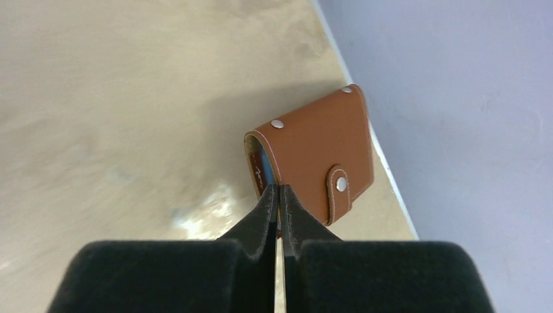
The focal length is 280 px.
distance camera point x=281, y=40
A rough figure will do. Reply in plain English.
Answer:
From where the picture was taken, point x=281, y=40 is about 19 centimetres away.
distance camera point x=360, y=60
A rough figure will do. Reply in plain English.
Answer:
From where the picture was taken, point x=360, y=60 is about 22 centimetres away.
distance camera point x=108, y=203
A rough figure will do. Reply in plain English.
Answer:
From where the picture was taken, point x=108, y=203 is about 16 centimetres away.
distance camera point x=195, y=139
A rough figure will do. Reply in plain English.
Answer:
From where the picture was taken, point x=195, y=139 is about 17 centimetres away.
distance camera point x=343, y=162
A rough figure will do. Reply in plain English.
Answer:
From where the picture was taken, point x=343, y=162 is about 19 centimetres away.
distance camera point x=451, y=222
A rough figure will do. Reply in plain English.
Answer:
From where the picture was taken, point x=451, y=222 is about 26 centimetres away.
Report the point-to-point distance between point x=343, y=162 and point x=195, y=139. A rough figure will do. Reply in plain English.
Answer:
From point x=343, y=162 to point x=195, y=139 it is 10 centimetres.
